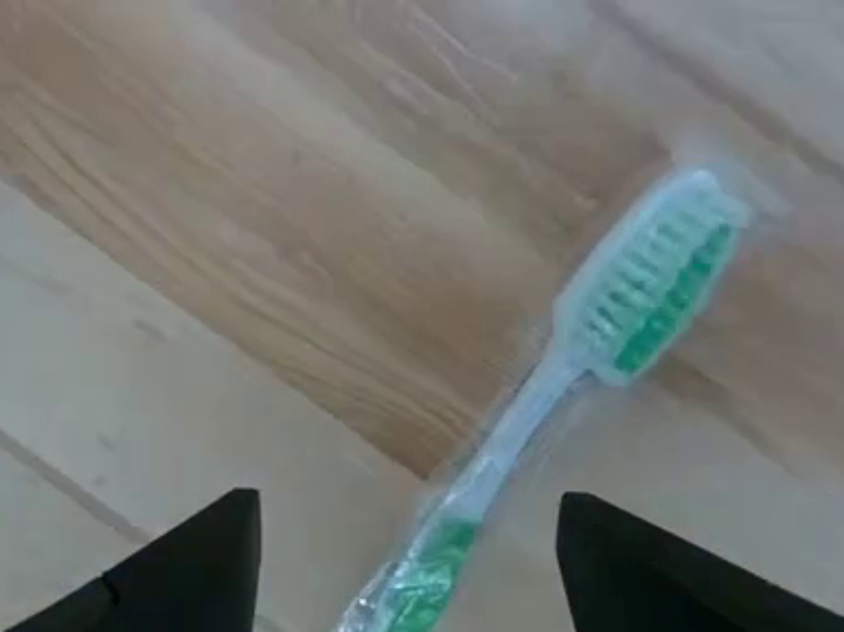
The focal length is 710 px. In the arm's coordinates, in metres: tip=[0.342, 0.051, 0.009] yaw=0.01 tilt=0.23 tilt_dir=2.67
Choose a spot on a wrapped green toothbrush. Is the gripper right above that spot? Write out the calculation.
Wrapped green toothbrush: at (439, 551)
Spot straight below the gripper: (424, 471)
Offset right in the picture ≈ 0.004 m
Offset up in the picture ≈ -0.016 m
Picture right, in the arm's axes = (cos(yaw), sin(yaw)) = (cos(0.01), sin(0.01)) = (1.000, 0.010)
Picture up, in the arm's axes = (-sin(yaw), cos(yaw)) = (-0.010, 1.000)
Move = offset right · picture right + offset up · picture up = 0.004 · (1.000, 0.010) + (-0.016) · (-0.010, 1.000) = (0.004, -0.016) m
Goal = tip + move = (0.342, 0.051) + (0.004, -0.016) = (0.346, 0.035) m
Length of the move = √(0.004² + (-0.016)²) = 0.016 m
Lined up (within 0.02 m)? 0.016 < 0.02, so yes
